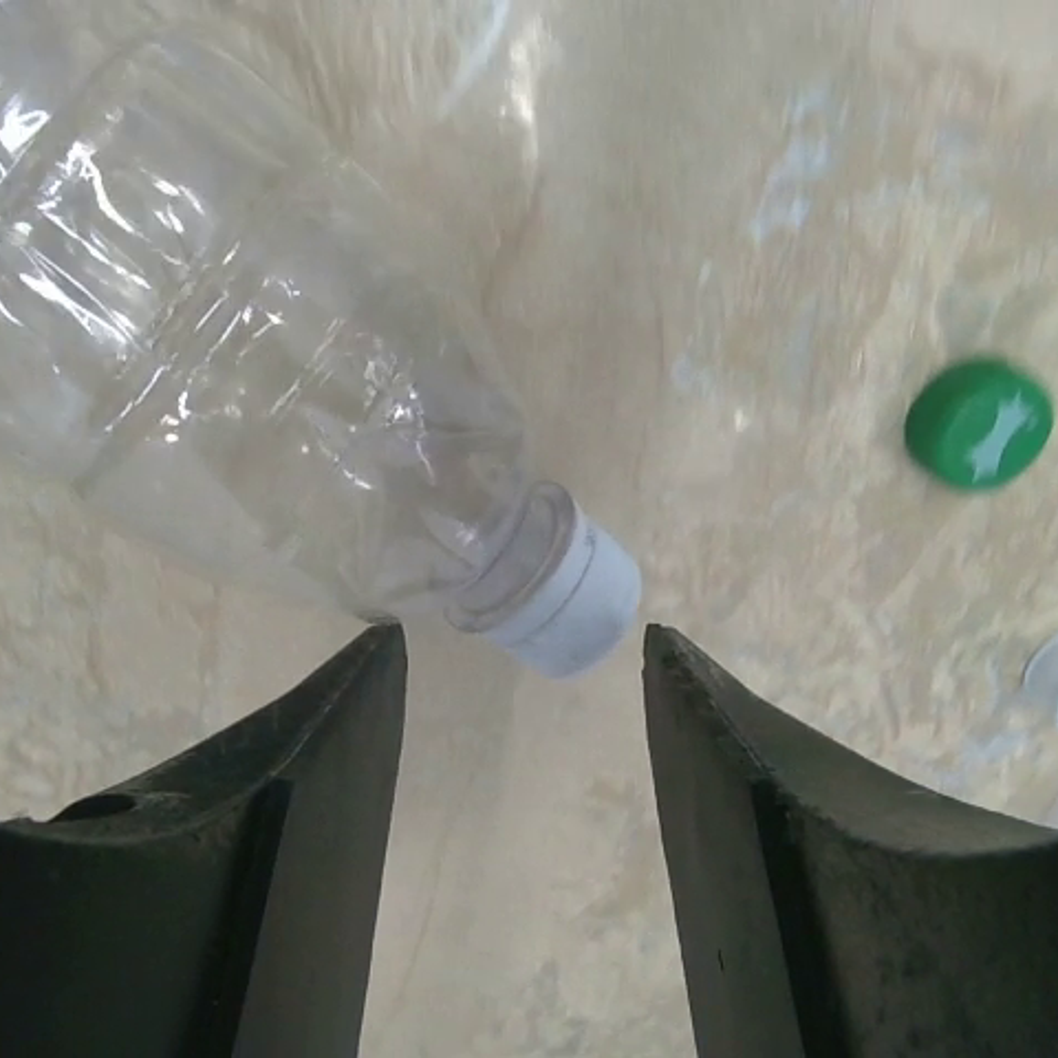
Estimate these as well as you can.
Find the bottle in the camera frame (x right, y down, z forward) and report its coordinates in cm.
[-6.9, -4.6, 14.4]
